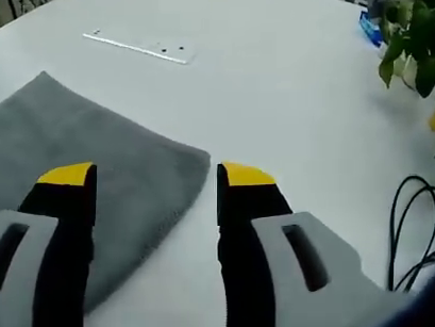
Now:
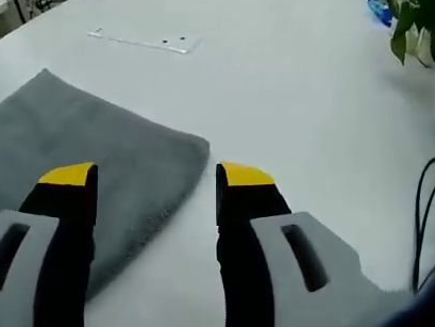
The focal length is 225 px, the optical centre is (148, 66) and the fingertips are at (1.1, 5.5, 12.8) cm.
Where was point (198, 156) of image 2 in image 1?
[199, 166]
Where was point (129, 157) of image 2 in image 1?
[132, 167]
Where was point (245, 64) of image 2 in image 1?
[240, 78]
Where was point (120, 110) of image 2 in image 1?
[123, 119]
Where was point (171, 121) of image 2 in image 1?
[172, 133]
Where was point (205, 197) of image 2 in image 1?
[204, 206]
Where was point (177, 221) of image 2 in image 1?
[176, 233]
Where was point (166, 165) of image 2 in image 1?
[168, 176]
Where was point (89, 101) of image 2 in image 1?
[92, 110]
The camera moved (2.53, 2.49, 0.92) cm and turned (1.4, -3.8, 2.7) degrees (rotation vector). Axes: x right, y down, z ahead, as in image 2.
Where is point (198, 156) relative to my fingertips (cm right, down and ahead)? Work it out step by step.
In image 1: (199, 166)
Lens distortion: large, but it mostly cancels out here
Corrected for the turn = (199, 166) rotated by (-1.4, 3.8, -2.7) degrees = (221, 172)
Shift in x = 221 - 198 = 23 px
Pixels from centre = 221 - 148 = 73 px
Depth = (focal length * move right - pixels from centre * move ahead) / shift = (225 * 2.53 - 73 * 0.92) / 23 = (569.25 - 67.16) / 23 = 502.09 / 23 = 21.8 cm
Right of the camera ~ 5.2 cm
Down from the camera ~ 9.3 cm
From the fingertips = (right, down, depth) - fingertips = (5.2, 9.3, 21.8) - (1.1, 5.5, 12.8) = (4.1, 3.8, 9.0) cm
Is that point where the fingertips would close? no
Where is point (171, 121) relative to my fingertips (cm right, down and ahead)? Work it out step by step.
In image 1: (172, 133)
Lens distortion: small
Corrected for the turn = (172, 133) rotated by (-1.4, 3.8, -2.7) degrees = (191, 138)
Shift in x = 191 - 171 = 20 px
Pixels from centre = 191 - 148 = 43 px
Depth = (focal length * move right - pixels from centre * move ahead) / shift = (225 * 2.53 - 43 * 0.92) / 20 = (569.25 - 39.56) / 20 = 529.69 / 20 = 26.5 cm
Right of the camera ~ 2.8 cm
Down from the camera ~ 6.6 cm
From the fingertips = (right, down, depth) - fingertips = (2.8, 6.6, 26.5) - (1.1, 5.5, 12.8) = (1.7, 1.1, 13.7) cm
Is that point where the fingertips would close? no
